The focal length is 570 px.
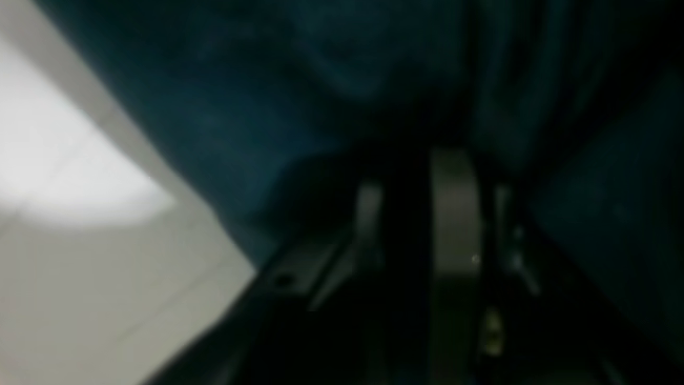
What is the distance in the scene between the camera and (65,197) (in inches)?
4.33

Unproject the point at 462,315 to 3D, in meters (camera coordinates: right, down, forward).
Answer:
(0.019, 0.019, 0.087)

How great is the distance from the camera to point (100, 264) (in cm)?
11.0

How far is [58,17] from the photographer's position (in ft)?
0.344

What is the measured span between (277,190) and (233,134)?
1.2 centimetres

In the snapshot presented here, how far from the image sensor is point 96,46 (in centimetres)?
10.5

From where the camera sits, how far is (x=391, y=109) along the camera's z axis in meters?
0.106

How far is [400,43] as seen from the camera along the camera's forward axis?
0.104 meters

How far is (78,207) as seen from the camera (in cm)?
11.0

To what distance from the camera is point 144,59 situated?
10.5 cm

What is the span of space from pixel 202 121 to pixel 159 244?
24 millimetres

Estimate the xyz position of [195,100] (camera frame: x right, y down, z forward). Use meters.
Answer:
(-0.025, -0.016, 0.106)

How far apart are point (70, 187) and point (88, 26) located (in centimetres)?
2.8

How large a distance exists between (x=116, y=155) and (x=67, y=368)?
0.131 feet

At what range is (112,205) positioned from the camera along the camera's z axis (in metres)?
0.110

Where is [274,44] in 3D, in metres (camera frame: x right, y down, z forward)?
(-0.011, -0.026, 0.104)

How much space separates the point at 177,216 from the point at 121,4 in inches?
1.43

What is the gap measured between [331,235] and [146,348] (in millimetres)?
45
